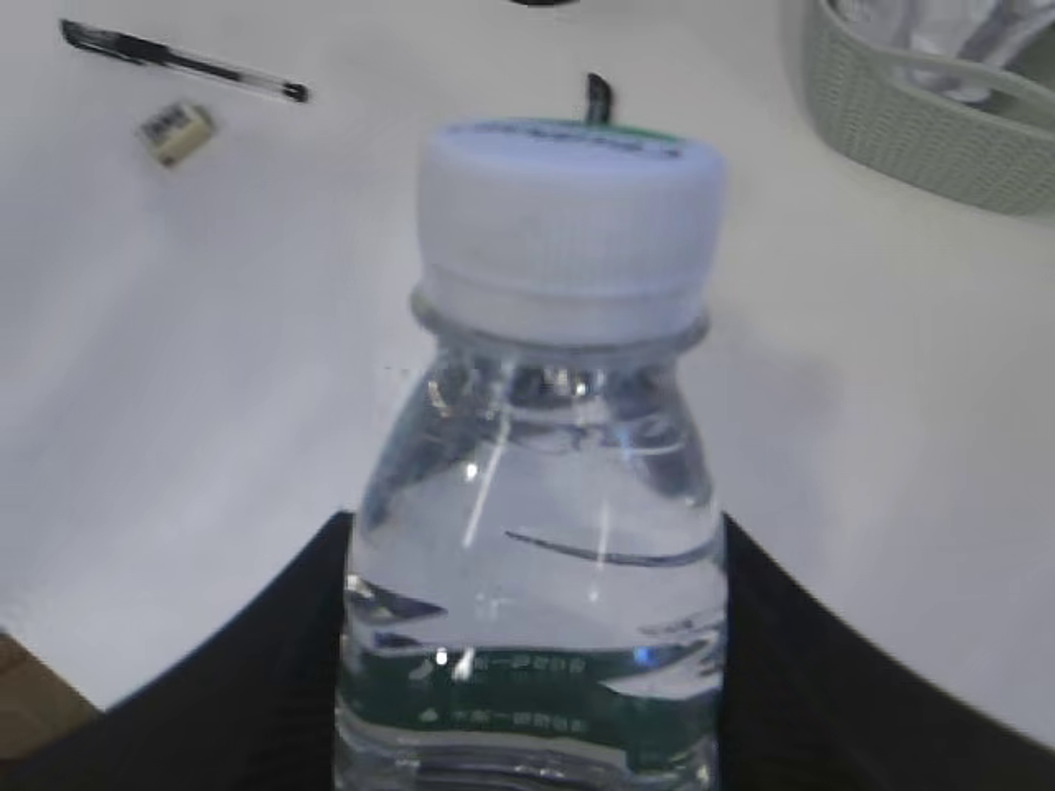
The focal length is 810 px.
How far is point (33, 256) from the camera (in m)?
0.42
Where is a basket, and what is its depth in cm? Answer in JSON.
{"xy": [991, 160], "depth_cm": 31.3}
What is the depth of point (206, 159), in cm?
42.3
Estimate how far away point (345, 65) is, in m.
0.43
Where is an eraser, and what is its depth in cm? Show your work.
Pixel: (182, 127)
Edges: (150, 152), (204, 111)
Size in the image = √((204 - 150)² + (152 - 111)²) = 68 px
Physical size ≈ 3.4 cm
Depth = focal length × physical size / size in the image = 810 × 3.4 / 68 = 40.5 cm
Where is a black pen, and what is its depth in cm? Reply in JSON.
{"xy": [104, 42], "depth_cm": 44.9}
